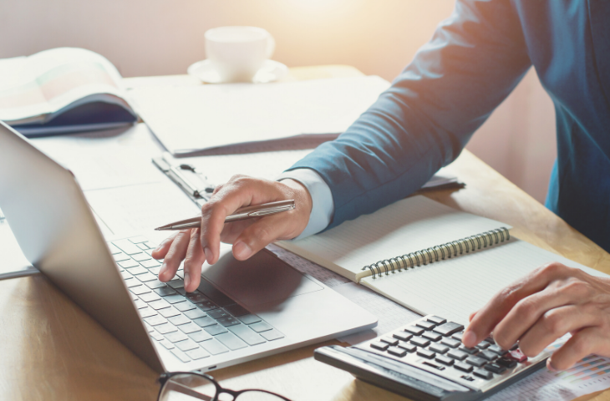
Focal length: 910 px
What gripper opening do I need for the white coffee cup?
9 centimeters
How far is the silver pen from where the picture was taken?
87 centimeters
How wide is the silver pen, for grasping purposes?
1 centimeter
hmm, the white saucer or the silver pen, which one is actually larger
the white saucer
